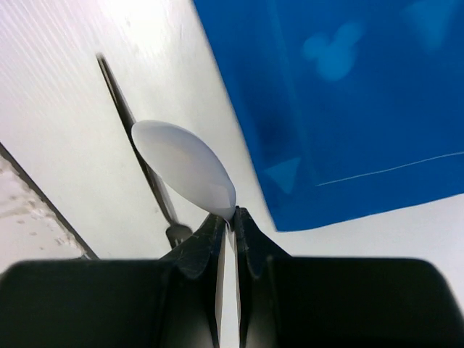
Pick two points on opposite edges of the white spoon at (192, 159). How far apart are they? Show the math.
Actual span: about 2.7 cm
Edge pixels: (170, 185), (206, 145)
Apparent span = sqrt((206 - 170)^2 + (185 - 145)^2) = 54 px
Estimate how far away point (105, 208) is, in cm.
26.7
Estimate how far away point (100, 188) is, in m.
0.254
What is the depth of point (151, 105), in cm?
21.0
